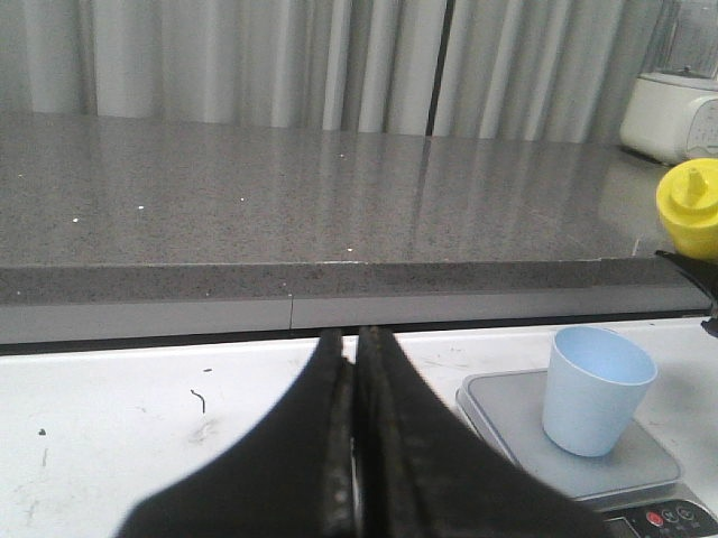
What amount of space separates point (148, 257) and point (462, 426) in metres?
0.525

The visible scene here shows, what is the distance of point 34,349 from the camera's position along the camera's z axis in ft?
1.807

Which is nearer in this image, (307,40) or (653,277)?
(653,277)

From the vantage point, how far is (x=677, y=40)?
1.273 m

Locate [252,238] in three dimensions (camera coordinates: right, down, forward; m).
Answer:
(-0.121, -0.007, 0.624)

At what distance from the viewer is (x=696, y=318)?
756 millimetres

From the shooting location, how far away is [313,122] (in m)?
1.213

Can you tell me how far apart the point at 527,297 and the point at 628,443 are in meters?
0.241

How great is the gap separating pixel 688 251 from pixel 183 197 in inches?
22.54

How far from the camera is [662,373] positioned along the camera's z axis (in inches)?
24.53

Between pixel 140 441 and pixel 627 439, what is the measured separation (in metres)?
0.404

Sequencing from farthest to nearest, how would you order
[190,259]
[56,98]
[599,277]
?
[56,98] → [599,277] → [190,259]

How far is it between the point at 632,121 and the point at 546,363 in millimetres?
859

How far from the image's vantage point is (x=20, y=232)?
0.576 m

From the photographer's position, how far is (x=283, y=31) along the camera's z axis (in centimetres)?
108.5

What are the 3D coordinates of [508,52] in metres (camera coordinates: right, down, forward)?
(0.326, -0.421, 1.212)

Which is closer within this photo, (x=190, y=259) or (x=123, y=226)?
(x=190, y=259)

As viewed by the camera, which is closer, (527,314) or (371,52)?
(527,314)

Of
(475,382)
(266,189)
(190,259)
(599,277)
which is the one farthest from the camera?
(266,189)

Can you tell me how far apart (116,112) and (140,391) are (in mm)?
749

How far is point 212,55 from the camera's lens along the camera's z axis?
1.076 m

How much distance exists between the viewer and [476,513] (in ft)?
0.191

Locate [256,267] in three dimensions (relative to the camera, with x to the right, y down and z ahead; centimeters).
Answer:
(-10.7, 2.4, 56.7)
